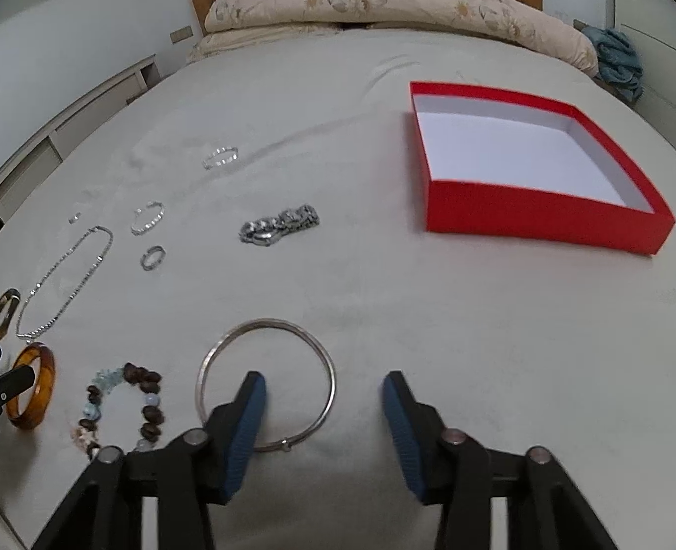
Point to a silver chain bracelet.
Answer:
(280, 224)

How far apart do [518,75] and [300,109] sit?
0.468 metres

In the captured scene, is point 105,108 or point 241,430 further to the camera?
point 105,108

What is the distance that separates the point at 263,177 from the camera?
9.33 inches

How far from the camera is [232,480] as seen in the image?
0.061 metres

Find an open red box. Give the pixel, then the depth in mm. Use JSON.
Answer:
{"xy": [528, 162], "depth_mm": 215}

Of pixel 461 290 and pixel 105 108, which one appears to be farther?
pixel 105 108

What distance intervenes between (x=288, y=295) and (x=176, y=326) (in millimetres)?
68

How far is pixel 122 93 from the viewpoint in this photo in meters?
1.244

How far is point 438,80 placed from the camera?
0.381 m

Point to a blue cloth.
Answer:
(620, 62)

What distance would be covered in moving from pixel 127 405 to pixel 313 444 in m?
0.106

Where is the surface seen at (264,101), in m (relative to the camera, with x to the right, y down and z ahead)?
(-0.101, -0.249, 0.377)

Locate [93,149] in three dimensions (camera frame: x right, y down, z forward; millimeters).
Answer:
(-558, -307, 493)

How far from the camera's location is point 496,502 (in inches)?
3.36

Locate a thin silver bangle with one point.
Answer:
(267, 383)

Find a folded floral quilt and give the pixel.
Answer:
(379, 8)

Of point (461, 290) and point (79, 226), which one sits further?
point (79, 226)

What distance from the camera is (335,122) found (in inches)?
11.50

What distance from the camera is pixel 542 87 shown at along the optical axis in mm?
394

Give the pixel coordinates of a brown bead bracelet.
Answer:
[123, 405]

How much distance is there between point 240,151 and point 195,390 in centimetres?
23.4

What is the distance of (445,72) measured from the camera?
0.417 meters
